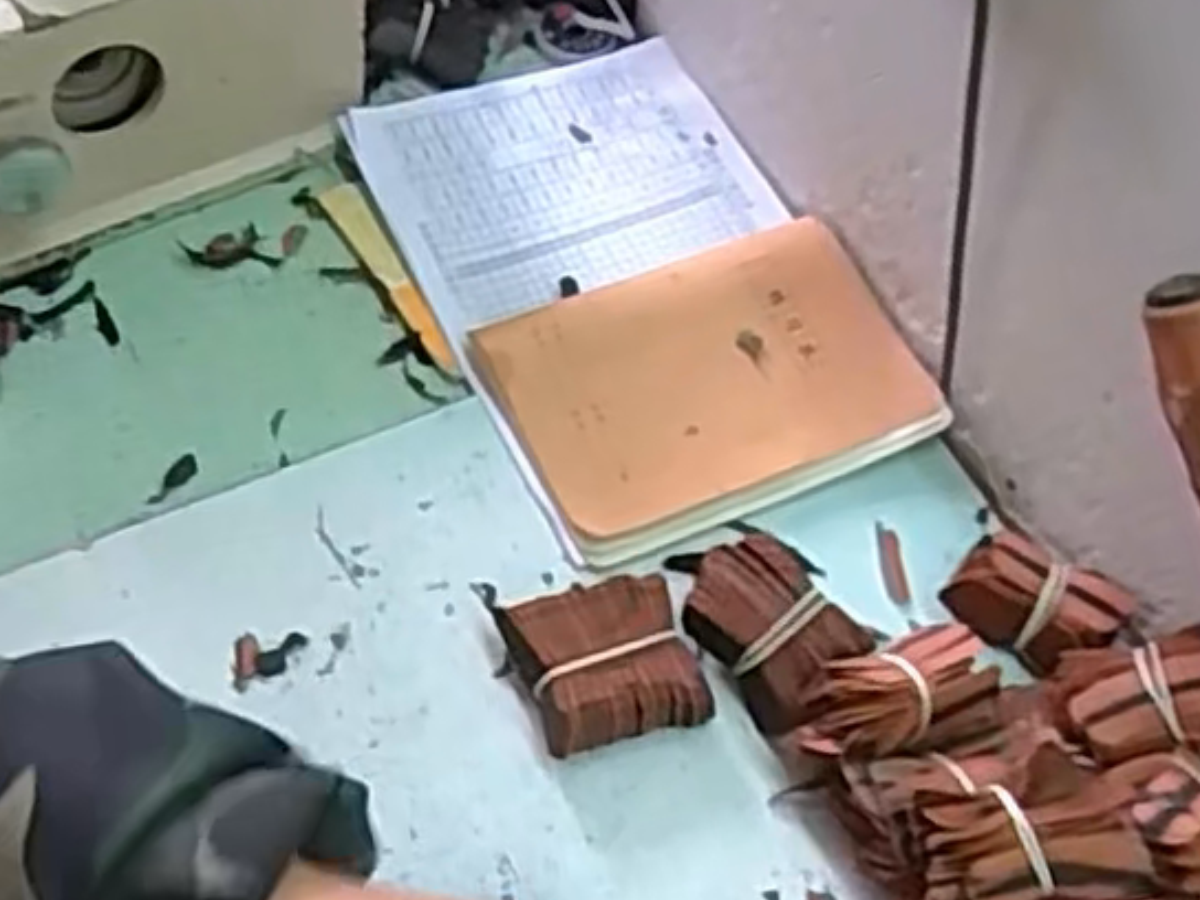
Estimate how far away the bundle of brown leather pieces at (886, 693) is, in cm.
60.7
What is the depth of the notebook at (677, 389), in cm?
71.7
